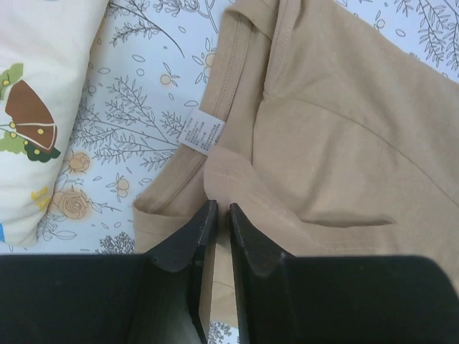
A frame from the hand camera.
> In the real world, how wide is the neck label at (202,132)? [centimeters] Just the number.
3.0
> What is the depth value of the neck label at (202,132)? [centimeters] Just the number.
22.6
